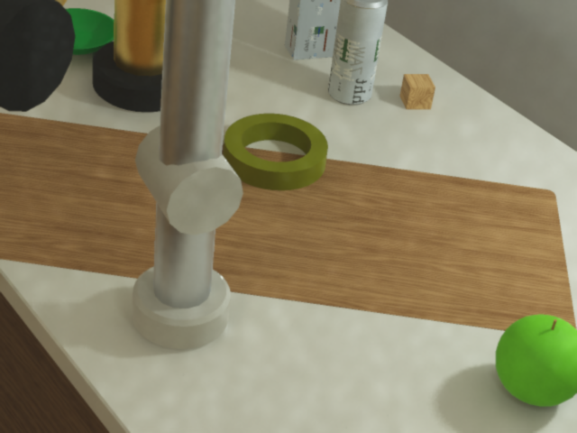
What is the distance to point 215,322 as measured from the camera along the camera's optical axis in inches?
38.34

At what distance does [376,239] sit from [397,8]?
2.209ft

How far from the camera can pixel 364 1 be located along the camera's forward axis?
4.099 feet

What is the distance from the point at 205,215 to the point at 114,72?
1.384 ft

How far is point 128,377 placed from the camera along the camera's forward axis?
947mm

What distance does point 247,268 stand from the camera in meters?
1.074

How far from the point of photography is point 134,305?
97.8cm

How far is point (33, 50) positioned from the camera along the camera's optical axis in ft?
2.797

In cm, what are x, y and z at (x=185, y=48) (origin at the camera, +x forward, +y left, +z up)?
(81.4, 7.5, 12.3)

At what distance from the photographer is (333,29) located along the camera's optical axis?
4.553 feet

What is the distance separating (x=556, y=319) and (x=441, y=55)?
77.8cm

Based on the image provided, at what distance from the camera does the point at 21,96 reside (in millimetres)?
863

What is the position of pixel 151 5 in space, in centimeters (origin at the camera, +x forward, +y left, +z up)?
(121.3, 14.9, 22.8)

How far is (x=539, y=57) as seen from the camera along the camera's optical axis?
1504 millimetres

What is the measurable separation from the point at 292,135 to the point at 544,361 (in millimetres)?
434

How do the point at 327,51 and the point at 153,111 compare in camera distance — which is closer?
the point at 153,111

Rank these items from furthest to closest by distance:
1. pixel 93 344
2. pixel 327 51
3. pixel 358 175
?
pixel 327 51 → pixel 358 175 → pixel 93 344

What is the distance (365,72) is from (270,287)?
13.95 inches

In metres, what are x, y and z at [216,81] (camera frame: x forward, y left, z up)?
(0.838, 0.054, 0.101)

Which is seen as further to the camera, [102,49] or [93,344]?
[102,49]

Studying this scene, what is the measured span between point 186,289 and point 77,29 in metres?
0.559

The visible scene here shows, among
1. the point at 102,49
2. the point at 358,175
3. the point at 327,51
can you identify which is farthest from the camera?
the point at 327,51
